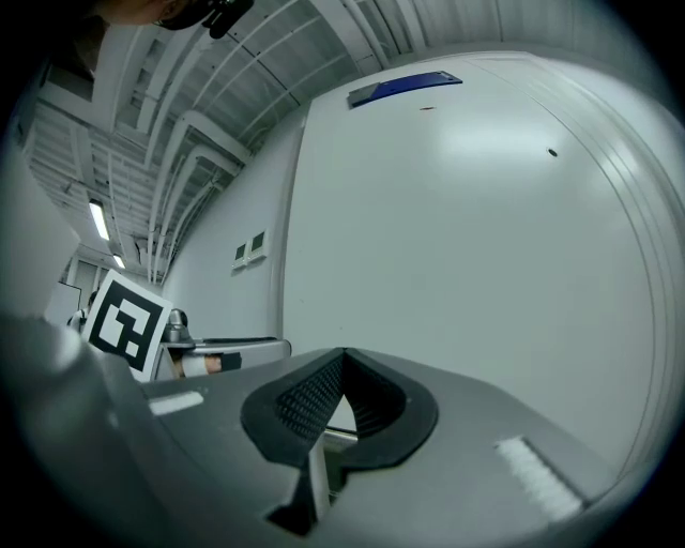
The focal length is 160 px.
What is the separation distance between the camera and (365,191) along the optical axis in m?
0.202

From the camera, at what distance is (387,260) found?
168 millimetres

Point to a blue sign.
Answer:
(404,86)

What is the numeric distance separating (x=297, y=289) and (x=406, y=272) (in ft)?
0.456

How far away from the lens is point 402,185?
0.181 m

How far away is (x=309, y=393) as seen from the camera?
0.223 feet

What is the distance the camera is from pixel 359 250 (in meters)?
0.185

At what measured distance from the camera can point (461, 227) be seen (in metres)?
0.141

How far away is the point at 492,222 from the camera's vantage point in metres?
0.128

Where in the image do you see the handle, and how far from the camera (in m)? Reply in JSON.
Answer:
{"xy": [231, 348], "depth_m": 0.109}

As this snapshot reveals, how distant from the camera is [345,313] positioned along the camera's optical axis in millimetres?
173

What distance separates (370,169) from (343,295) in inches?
7.07

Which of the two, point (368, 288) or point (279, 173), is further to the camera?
point (279, 173)

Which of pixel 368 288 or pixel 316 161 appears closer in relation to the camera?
pixel 368 288

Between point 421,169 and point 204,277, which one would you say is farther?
point 204,277

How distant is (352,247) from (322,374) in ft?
0.459

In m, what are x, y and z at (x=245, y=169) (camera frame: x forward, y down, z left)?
(0.742, -0.579, 0.591)

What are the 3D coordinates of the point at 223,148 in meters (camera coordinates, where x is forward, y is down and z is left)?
(0.657, -0.709, 0.727)

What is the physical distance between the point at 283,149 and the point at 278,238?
460 millimetres
